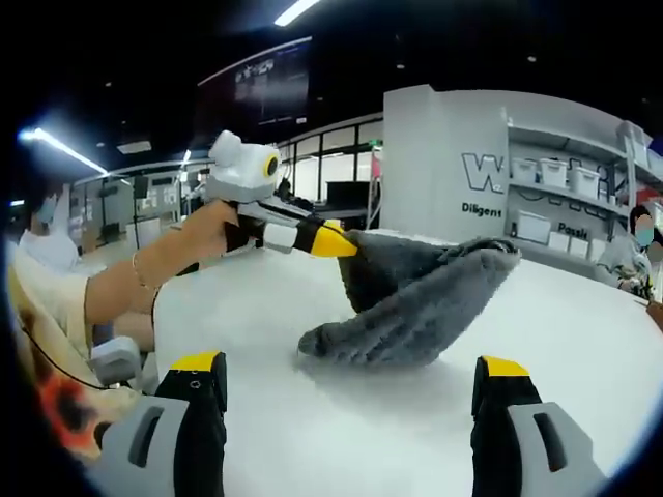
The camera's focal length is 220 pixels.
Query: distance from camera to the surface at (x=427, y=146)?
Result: 2341 mm
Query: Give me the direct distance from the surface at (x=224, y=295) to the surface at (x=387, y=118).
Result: 3029 mm
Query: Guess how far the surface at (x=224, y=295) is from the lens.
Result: 413 mm
